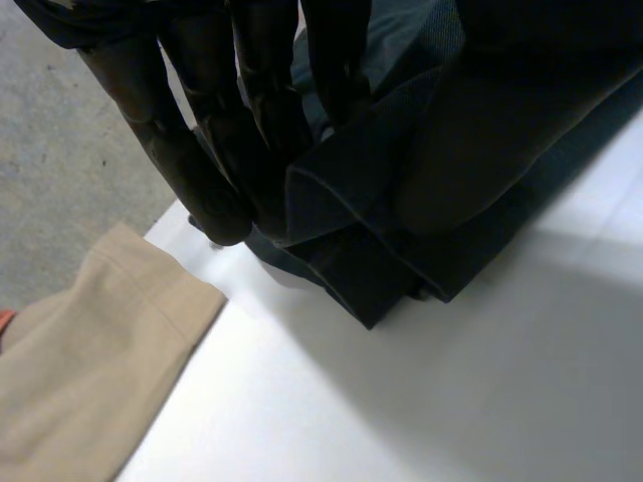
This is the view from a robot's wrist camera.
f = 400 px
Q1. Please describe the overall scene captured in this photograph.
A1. A black robotic hand with several fingers reaches in from the top of the view and is in contact with dark fabric. The fabric lies on a smooth white surface, and a beige cloth is visible at the lower left. A grey, speckled floor can be seen in the upper left.

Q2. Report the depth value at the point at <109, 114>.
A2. Around 52.9 centimeters.

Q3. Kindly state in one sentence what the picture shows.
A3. The picture shows a black robotic hand handling dark fabric on a white surface, with a piece of beige cloth nearby.

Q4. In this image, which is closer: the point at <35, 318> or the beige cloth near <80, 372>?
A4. It looks like the beige cloth near <80, 372> is nearer.

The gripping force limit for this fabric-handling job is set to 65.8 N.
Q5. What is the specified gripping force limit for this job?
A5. 65.8 N

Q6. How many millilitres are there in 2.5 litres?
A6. 2,500 millilitres

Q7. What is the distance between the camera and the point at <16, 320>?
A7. 29.2 centimeters, roughly.

